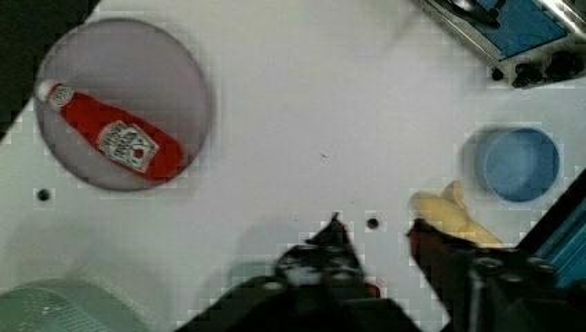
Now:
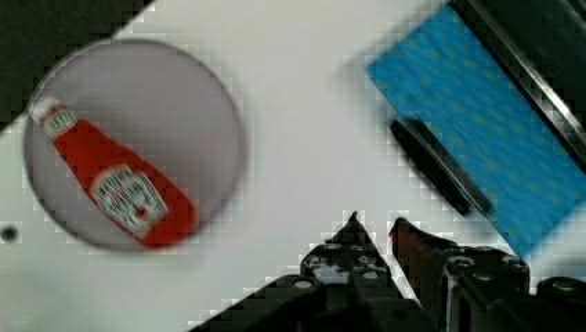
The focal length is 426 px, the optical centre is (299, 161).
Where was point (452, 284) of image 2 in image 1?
on the gripper
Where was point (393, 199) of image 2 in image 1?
hidden
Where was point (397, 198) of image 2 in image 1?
hidden
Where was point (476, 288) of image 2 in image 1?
on the gripper
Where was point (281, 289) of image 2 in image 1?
on the gripper
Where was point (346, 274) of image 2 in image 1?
on the gripper
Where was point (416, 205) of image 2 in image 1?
hidden
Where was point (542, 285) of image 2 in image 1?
on the gripper
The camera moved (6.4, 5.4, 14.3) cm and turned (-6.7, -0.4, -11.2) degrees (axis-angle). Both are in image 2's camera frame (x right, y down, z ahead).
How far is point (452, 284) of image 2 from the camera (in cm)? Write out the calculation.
Match in image 1: it moves with the camera, so can't triangulate
Estimated depth ≈ 11.7 cm
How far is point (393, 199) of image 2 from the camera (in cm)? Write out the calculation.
Match in image 1: hidden, so can't triangulate
Estimated depth ≈ 51.5 cm
